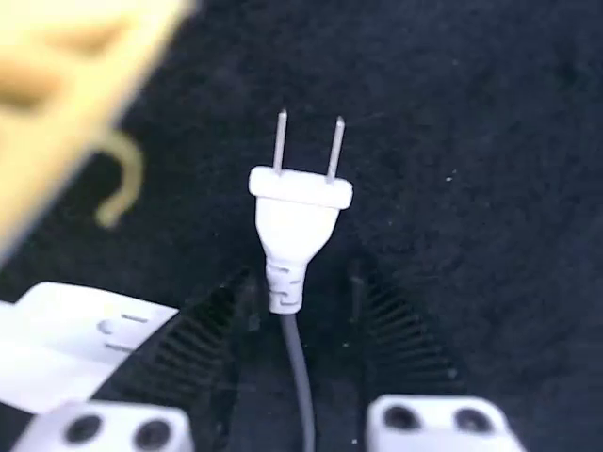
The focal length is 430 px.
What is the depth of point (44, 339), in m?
0.11
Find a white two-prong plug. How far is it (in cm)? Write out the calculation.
Pixel: (300, 202)
Edge pixels: (255, 216), (348, 205)
Span in the image = sqrt((348 - 255)^2 + (216 - 205)^2) = 94 px
Actual span: about 2.3 cm
Depth = focal length * actual span / span in the image = 430 * 2.3 / 94 = 10.5 cm
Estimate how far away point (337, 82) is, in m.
0.10
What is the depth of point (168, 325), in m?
0.10
